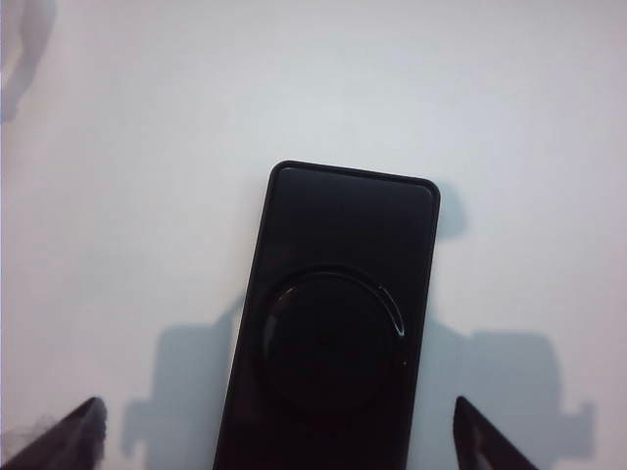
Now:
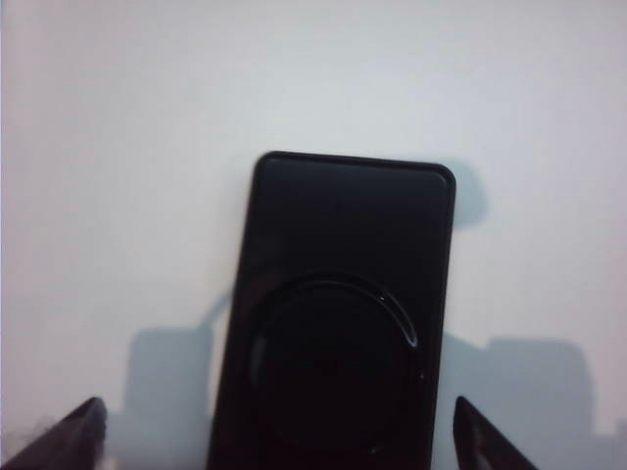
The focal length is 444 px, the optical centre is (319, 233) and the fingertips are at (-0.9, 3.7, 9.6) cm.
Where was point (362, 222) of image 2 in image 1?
[361, 225]
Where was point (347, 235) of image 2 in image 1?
[348, 234]
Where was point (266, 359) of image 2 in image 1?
[276, 337]
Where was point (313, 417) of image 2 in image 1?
[314, 387]
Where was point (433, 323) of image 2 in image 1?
[417, 314]
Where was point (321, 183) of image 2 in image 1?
[328, 190]
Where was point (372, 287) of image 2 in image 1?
[367, 279]
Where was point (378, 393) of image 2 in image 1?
[369, 370]
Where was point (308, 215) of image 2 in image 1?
[315, 217]
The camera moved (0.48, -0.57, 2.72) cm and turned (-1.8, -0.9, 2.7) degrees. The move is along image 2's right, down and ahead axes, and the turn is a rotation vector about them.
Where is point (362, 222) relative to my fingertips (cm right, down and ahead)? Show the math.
Match in image 1: (361, 225)
Lens distortion: small
With the camera's turn undone = (361, 225) rotated by (1.8, 0.9, -2.7) degrees = (367, 209)
Parallax in y = 209 - 222 = -13 px
Pixels from centre = 209 - 233 = -24 px
Depth = (focal length * move down - pixels from centre * move ahead) / parallax = (444 * (-0.57) - (-24) * 2.72) / (-13) = (-253.08 - (-65.28)) / (-13) = -187.8 / (-13) = 14.4 cm
Right of the camera = (x - centre x) * depth / focal length = (362 - 319) * 14.4 / 444 = 1.4 cm
Down from the camera = (y - centre y) * depth / focal length = (222 - 233) * 14.4 / 444 = -0.4 cm
Offset = (right, down, depth) - fingertips = (1.4, -0.4, 14.4) - (-0.9, 3.7, 9.6) = (2.3, -4.1, 4.8) cm
Between the fingers? no
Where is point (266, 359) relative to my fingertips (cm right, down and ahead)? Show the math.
Match in image 1: (276, 337)
Lens distortion: small
With the camera's turn undone = (276, 337) rotated by (1.8, 0.9, -2.7) degrees = (288, 324)
Parallax in y = 324 - 359 = -35 px
Pixels from centre = 324 - 233 = 91 px
Depth = (focal length * move down - pixels from centre * move ahead) / parallax = (444 * (-0.57) - 91 * 2.72) / (-35) = (-253.08 - 247.52) / (-35) = -500.6 / (-35) = 14.3 cm
Right of the camera = (x - centre x) * depth / focal length = (266 - 319) * 14.3 / 444 = -1.7 cm
Down from the camera = (y - centre y) * depth / focal length = (359 - 233) * 14.3 / 444 = 4.1 cm
Offset = (right, down, depth) - fingertips = (-1.7, 4.1, 14.3) - (-0.9, 3.7, 9.6) = (-0.8, 0.4, 4.7) cm
Between the fingers? no
